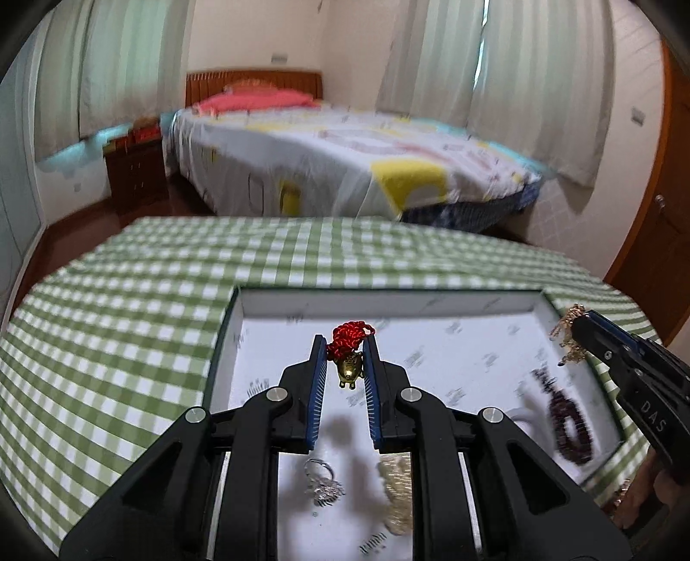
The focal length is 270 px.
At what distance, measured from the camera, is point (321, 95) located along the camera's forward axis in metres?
2.274

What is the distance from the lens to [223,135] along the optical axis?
2.624ft

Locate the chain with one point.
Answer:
[569, 332]

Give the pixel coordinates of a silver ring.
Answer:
(321, 475)

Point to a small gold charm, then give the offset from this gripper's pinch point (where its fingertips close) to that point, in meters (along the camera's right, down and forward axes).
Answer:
(348, 365), offset (0.002, 0.005, -0.014)

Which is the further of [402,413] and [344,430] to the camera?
[344,430]

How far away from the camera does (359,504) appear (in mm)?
116

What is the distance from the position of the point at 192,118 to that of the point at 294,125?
1.086 m

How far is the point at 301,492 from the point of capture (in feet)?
0.391

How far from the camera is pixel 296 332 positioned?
0.218 metres

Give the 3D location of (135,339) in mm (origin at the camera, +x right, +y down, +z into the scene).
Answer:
(-192, 56, 181)

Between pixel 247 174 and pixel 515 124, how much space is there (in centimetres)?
147.6

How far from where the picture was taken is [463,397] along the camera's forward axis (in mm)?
181

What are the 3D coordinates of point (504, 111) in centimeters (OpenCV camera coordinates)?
(95.0, -99.7, 114.0)

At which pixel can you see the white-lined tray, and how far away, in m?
(431, 300), 0.237 m

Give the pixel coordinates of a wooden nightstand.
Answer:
(136, 177)

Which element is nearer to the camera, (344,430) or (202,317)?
(344,430)

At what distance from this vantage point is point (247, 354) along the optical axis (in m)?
0.194

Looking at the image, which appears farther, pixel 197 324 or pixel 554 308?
pixel 554 308

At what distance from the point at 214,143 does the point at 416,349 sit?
1062mm

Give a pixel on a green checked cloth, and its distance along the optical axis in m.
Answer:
(130, 311), 0.204 m

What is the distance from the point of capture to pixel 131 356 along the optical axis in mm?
168

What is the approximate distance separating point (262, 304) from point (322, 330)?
0.182 feet
